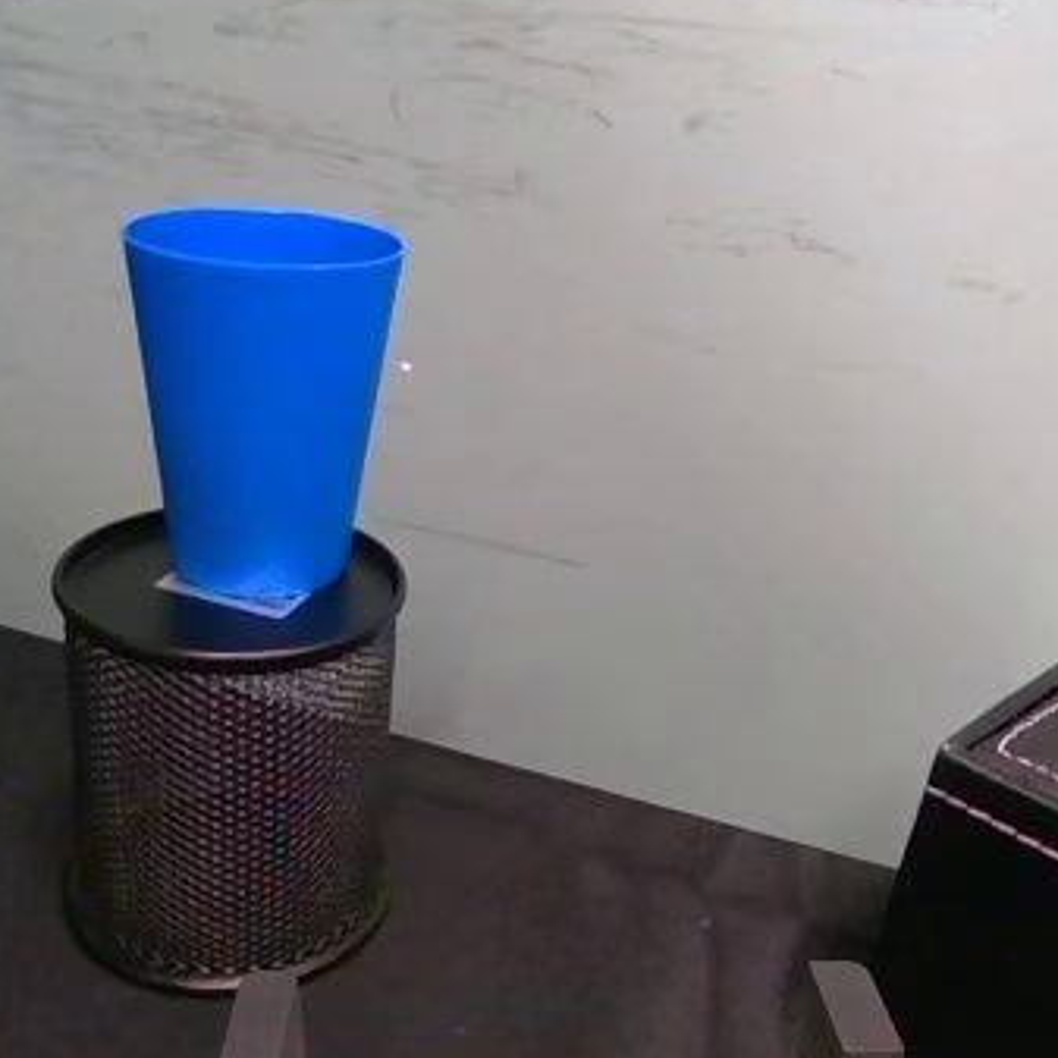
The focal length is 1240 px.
A ruler laid along the blue cup @ (265, 309) would read about 96 mm.
A gripper closing on the blue cup @ (265, 309) needs an opening of about 50 mm.
